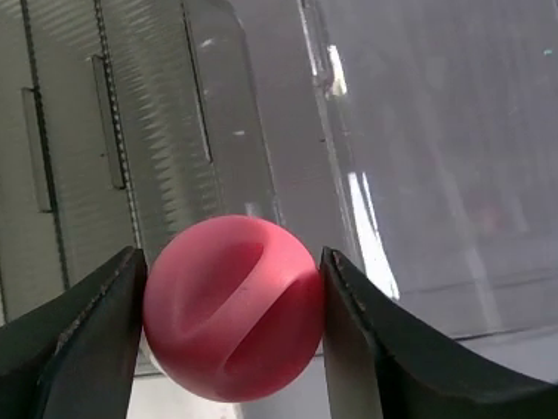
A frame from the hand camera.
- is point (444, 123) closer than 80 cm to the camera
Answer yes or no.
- Yes.
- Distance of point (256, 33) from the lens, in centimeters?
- 45.5 cm, roughly.
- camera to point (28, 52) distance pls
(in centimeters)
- The camera is 31.9 cm from point (28, 52).
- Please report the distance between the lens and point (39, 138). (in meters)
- Its depth is about 0.314 m.
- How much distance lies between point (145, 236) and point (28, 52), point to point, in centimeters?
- Around 13.1 cm.
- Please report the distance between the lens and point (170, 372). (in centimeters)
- The camera is 12.3 cm from point (170, 372).
